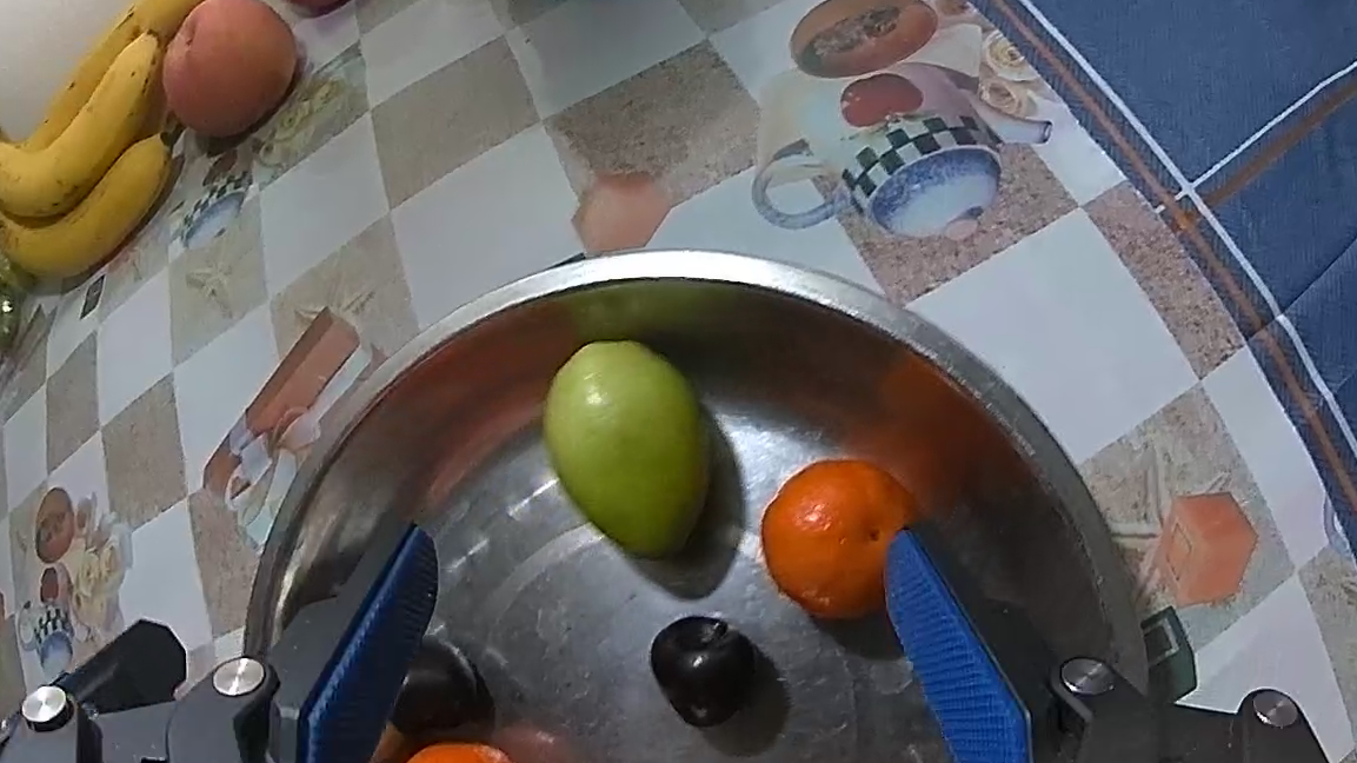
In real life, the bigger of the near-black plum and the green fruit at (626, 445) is the green fruit.
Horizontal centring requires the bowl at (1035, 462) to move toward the left.
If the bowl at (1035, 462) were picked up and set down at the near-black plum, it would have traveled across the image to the left.
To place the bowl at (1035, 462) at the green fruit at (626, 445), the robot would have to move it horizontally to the left in the image.
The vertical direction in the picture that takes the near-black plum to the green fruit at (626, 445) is up.
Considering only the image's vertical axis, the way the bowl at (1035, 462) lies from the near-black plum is up.
